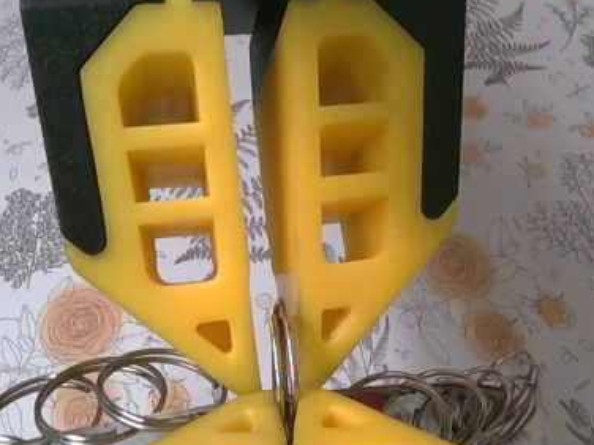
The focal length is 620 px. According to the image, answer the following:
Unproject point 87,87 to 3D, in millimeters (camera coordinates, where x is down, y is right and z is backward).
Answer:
(-19, -30, -86)

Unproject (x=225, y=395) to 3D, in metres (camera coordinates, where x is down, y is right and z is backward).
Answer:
(0.079, -0.033, -0.288)

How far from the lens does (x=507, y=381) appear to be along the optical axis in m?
0.299

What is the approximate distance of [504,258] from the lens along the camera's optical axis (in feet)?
1.118

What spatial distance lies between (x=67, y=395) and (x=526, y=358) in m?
0.221

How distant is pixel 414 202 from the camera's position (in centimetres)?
9.9

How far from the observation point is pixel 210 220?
0.092m

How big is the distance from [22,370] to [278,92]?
0.244m

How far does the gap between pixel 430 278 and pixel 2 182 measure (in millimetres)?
240

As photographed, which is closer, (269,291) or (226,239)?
(226,239)

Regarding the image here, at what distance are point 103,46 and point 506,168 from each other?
0.327 meters

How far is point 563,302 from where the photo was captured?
0.330m

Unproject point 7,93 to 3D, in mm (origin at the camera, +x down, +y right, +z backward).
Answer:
(-79, -179, -370)

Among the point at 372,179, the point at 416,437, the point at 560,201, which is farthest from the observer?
the point at 560,201

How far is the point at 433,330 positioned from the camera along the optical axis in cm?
31.6

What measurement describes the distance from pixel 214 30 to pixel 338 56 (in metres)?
0.020

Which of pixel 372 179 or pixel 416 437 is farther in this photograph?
pixel 372 179

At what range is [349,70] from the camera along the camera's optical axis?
99 mm

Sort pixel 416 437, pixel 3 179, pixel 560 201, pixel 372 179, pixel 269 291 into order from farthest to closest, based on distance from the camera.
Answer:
pixel 560 201, pixel 3 179, pixel 269 291, pixel 372 179, pixel 416 437

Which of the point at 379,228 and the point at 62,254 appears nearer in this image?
the point at 379,228

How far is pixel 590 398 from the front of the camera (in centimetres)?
30.4

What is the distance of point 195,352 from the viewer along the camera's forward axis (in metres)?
0.096

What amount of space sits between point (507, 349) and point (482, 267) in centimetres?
4.6
